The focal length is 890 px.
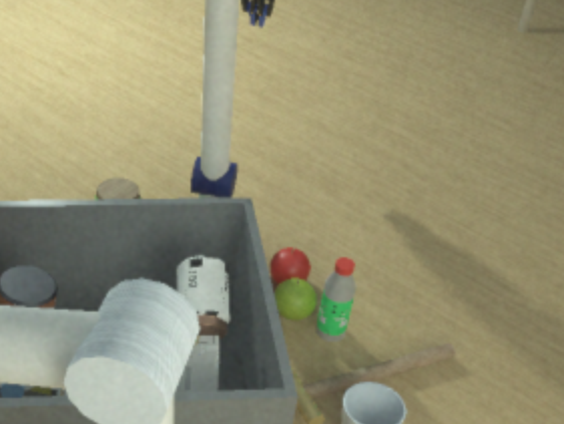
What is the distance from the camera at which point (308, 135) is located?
1.950m

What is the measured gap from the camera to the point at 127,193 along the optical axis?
1.494m

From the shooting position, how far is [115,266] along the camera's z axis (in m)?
1.402

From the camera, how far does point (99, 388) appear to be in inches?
25.44

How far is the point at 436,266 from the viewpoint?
1.648 metres

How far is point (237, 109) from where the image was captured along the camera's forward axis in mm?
2004

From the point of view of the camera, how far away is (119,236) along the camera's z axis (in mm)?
1365

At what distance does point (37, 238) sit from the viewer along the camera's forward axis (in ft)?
4.396
